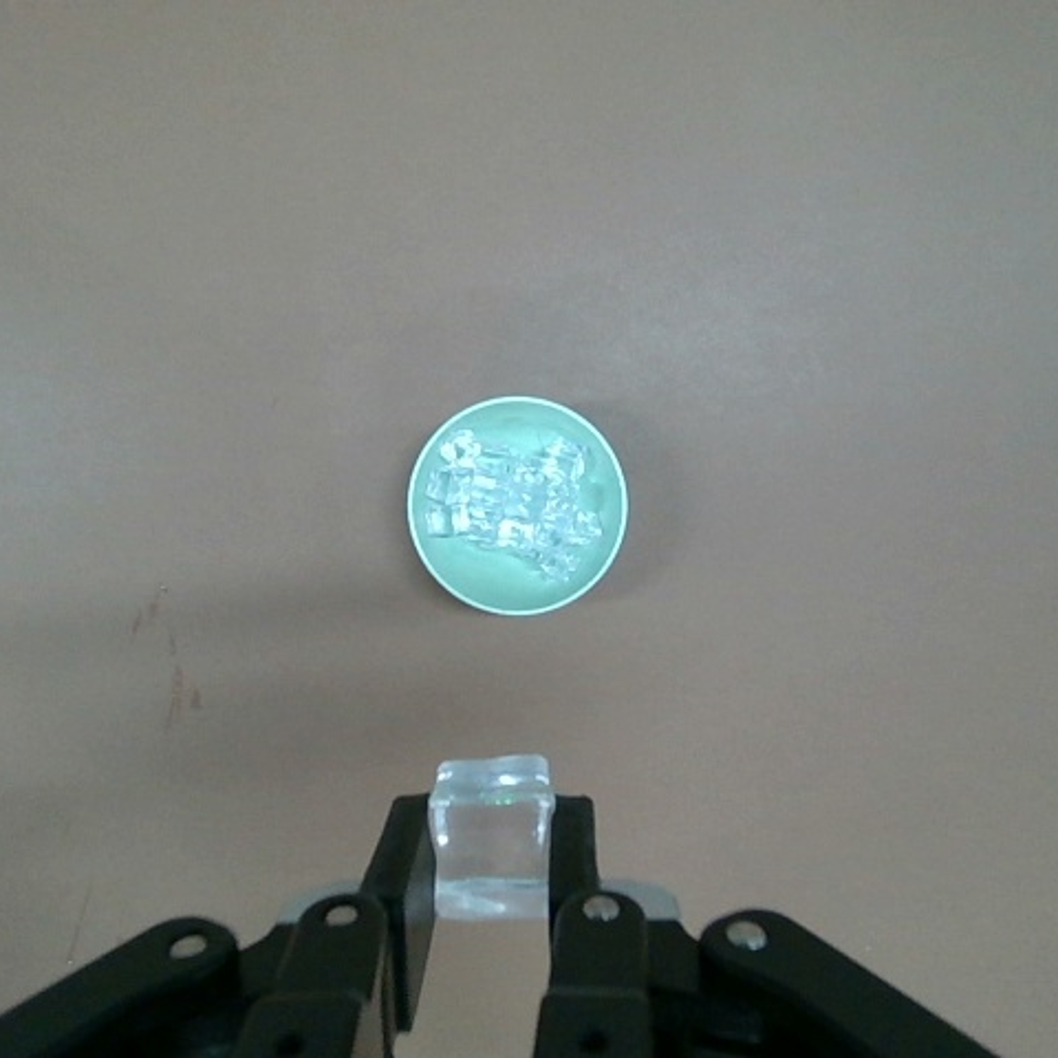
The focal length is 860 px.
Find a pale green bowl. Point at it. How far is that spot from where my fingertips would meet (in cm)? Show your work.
Where the fingertips would meet: pixel (491, 843), depth: about 16.4 cm
Pale green bowl: pixel (494, 583), depth: about 55.1 cm
Forward = object depth - fingertip depth = 55.1 - 16.4 = 38.7 cm
Right of the fingertips: about -2.3 cm
Down from the fingertips: about -2.7 cm
Distance = sqrt(forward^2 + right^2 + down^2) = sqrt(38.7^2 + (-2.3)^2 + (-2.7)^2) = 38.9 cm
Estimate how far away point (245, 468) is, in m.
0.57
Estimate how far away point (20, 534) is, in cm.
57.4
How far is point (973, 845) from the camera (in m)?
0.61
